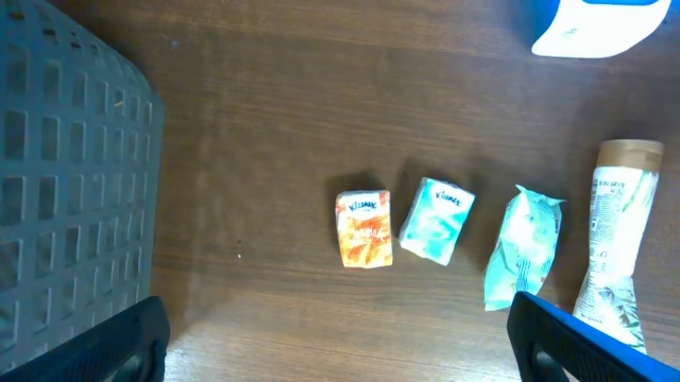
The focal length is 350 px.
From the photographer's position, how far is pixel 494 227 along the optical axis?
0.37 metres

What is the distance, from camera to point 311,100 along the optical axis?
369 mm

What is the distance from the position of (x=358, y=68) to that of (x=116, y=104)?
227 millimetres

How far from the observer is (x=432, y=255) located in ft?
1.12

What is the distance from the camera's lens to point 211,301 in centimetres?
38.4

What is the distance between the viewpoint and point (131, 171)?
310 mm

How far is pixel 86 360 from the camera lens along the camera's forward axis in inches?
2.63

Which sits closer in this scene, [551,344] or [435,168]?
[551,344]

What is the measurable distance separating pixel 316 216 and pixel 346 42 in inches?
7.41

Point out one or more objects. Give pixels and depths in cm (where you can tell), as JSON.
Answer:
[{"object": "dark mesh basket", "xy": [64, 181]}, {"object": "teal tissue pack", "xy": [440, 221], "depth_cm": 33.9}, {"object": "orange pack", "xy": [364, 229], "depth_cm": 34.6}, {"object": "teal pouch", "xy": [523, 246], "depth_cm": 32.2}, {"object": "white barcode scanner", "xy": [595, 24], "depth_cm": 29.7}, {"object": "long white pouch", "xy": [615, 239], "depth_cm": 31.7}]

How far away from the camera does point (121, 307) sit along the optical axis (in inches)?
12.36

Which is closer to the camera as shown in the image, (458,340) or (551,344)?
(551,344)

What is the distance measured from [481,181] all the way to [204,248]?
31.0 cm

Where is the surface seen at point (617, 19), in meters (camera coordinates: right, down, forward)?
(0.237, -0.148, 0.293)

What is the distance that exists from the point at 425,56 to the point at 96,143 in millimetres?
310

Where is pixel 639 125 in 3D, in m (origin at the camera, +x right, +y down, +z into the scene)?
(0.309, -0.069, 0.355)

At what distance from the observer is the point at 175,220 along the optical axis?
1.251 feet
